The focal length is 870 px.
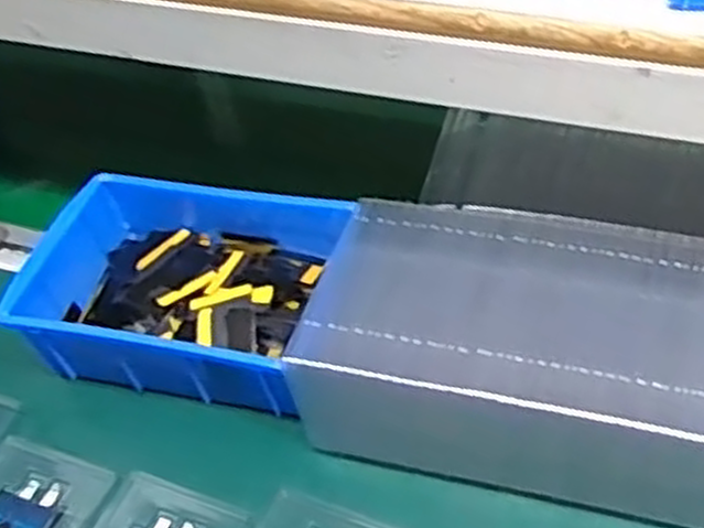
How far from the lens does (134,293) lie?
1.947 ft

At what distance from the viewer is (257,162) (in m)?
1.00

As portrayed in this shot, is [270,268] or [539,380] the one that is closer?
[539,380]

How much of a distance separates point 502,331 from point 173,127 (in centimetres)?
57.8

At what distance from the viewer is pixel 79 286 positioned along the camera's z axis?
59.7 centimetres

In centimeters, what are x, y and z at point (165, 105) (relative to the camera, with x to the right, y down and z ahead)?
(-18.1, -15.6, 91.6)

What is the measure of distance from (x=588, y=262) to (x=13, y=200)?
47.5 cm

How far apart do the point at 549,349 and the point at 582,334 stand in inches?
0.78

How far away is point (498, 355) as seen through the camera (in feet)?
1.42

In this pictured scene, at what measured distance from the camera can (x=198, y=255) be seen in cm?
61.3

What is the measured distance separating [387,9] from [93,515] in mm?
317

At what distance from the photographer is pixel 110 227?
2.024ft

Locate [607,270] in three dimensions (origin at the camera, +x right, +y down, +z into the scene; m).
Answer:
(0.139, 0.004, 0.464)

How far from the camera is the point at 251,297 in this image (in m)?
0.56

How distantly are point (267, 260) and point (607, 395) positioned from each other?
0.26 metres

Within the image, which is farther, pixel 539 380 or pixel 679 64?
pixel 539 380

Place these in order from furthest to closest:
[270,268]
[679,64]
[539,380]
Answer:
[270,268], [539,380], [679,64]

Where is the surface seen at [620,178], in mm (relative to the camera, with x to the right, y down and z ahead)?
(162, -52, 515)

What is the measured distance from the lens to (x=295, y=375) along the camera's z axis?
1.535 ft

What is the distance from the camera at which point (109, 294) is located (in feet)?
1.93

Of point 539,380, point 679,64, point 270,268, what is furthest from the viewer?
point 270,268

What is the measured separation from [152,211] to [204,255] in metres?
0.05
